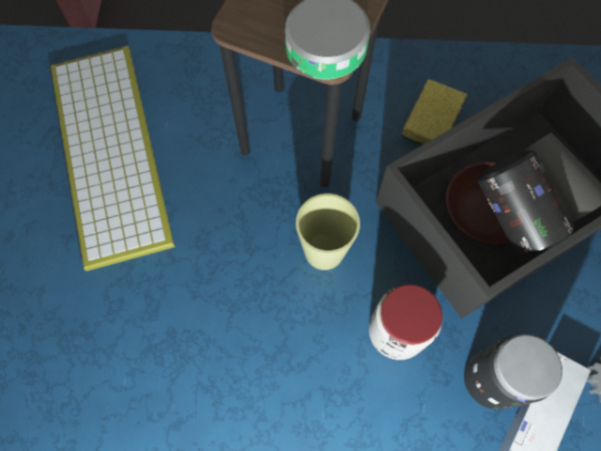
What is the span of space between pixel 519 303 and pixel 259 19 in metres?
0.503

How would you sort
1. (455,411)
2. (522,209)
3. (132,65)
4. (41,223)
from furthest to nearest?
(132,65), (41,223), (455,411), (522,209)

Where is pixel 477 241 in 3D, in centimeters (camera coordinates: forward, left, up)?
(80.8, -23.7, -2.1)

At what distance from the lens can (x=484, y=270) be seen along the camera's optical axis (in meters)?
0.827

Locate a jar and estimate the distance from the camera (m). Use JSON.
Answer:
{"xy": [405, 321], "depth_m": 0.693}

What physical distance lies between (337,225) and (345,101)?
22.8 centimetres

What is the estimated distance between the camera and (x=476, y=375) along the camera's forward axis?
718mm

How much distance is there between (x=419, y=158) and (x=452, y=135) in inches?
1.98

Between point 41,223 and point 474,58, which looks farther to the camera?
point 474,58

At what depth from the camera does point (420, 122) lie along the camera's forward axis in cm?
88.1

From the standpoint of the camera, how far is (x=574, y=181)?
2.462 feet

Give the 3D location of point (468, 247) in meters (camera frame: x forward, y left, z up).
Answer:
(0.838, -0.233, -0.031)

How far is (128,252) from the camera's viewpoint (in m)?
0.823

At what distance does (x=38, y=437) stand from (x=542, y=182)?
0.705 metres

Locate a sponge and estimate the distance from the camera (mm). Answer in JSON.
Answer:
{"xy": [433, 113], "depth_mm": 887}

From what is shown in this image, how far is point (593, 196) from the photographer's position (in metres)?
0.744

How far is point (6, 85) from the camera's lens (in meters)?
0.938

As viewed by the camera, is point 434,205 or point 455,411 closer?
point 455,411

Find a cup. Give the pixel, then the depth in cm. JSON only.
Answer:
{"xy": [570, 178], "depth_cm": 75.2}

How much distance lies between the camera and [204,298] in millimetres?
814
